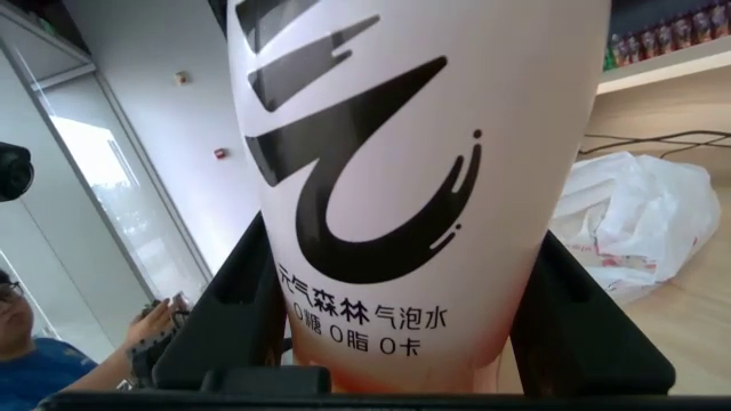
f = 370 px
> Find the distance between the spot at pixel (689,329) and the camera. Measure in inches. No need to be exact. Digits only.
12
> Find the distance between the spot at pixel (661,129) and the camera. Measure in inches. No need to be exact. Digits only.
18
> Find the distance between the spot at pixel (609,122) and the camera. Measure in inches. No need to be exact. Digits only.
20
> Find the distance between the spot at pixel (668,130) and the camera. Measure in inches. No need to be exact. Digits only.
18
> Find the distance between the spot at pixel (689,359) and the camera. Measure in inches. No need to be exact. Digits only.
11
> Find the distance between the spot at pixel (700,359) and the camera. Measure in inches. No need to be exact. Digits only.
11
